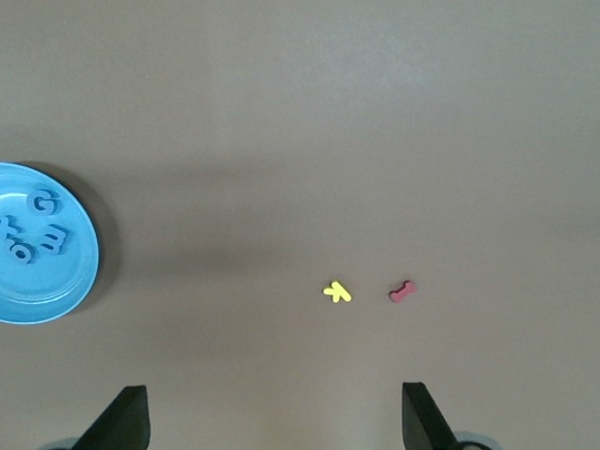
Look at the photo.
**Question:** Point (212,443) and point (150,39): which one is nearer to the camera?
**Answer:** point (150,39)

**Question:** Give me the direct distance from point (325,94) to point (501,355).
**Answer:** 0.430 m

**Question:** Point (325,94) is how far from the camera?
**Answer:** 0.495 m

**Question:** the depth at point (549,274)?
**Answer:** 0.565 m

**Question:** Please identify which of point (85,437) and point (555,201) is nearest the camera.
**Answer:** point (85,437)

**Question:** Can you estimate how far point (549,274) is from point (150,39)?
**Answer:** 0.570 m

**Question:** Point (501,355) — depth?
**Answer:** 0.595 m

